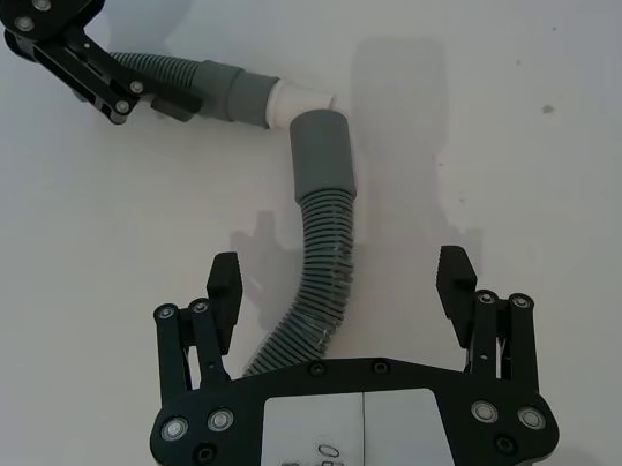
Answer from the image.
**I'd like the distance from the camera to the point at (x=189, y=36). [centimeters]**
22.1 centimeters

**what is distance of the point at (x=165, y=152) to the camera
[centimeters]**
20.9 centimeters

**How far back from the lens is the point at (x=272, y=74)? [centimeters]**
20.9 centimeters

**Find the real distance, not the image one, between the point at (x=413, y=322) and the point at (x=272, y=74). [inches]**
5.0 inches

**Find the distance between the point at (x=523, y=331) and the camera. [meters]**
0.139 meters

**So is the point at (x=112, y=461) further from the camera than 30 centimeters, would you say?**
nope

